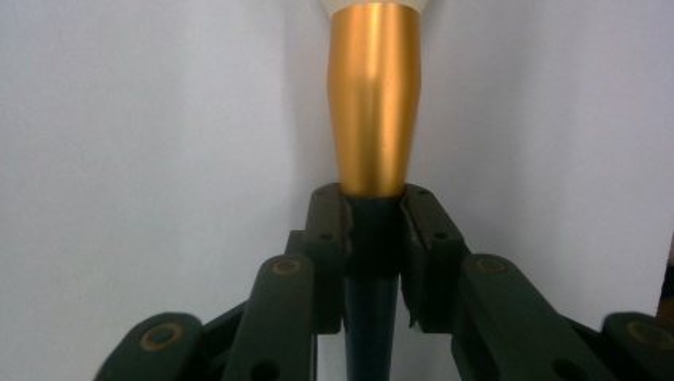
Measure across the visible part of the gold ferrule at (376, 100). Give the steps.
Real size ~ 2.1 cm
Opposite edges: (329, 100), (417, 100)
Apparent size = 417 - 329 = 88 px
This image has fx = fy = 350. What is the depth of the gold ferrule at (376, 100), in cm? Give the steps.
Depth = focal length * real size / apparent size = 350 * 2.1 / 88 = 8.4 cm
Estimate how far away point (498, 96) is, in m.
0.112
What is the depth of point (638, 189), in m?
0.119
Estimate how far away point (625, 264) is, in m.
0.122
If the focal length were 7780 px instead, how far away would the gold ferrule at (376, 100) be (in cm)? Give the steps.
Depth = focal length * real size / apparent size = 7780 * 2.1 / 88 = 185.7 cm
